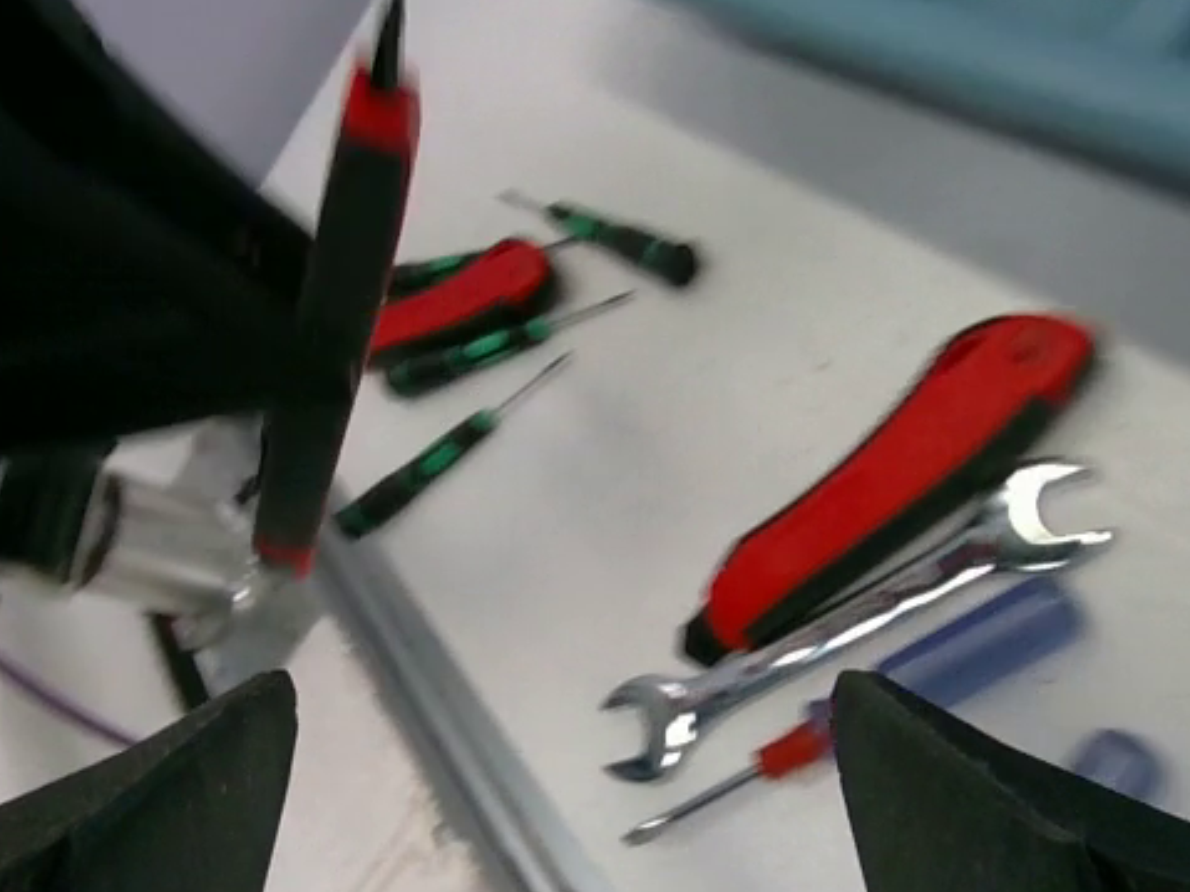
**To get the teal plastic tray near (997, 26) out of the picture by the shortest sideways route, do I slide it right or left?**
Right

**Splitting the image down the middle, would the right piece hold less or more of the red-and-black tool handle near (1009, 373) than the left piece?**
More

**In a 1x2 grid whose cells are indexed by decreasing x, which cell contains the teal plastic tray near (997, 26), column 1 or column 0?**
Column 0

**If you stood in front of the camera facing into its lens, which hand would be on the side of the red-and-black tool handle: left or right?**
Left

